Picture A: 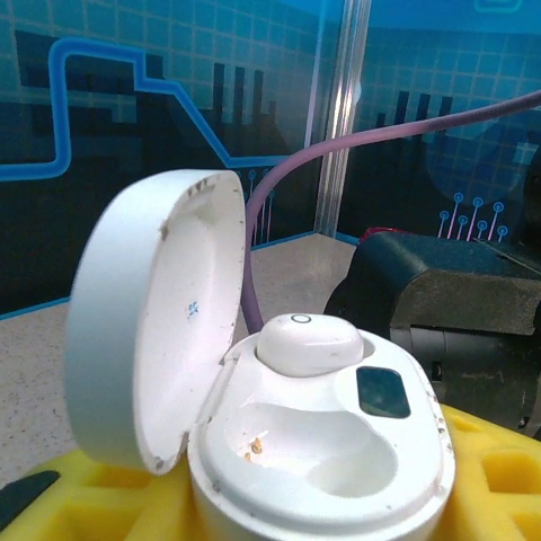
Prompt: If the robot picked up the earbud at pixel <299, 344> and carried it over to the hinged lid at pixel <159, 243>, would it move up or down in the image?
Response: Up.

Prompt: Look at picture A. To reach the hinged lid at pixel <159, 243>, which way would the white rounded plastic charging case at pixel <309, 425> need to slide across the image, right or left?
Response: Left.

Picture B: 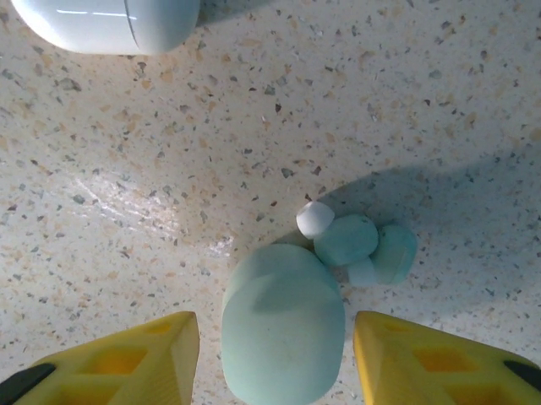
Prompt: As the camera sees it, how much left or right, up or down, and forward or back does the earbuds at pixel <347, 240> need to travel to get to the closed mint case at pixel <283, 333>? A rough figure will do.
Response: 2 centimeters left; 3 centimeters down; 1 centimeter back.

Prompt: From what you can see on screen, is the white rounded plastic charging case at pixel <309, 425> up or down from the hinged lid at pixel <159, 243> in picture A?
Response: Down.

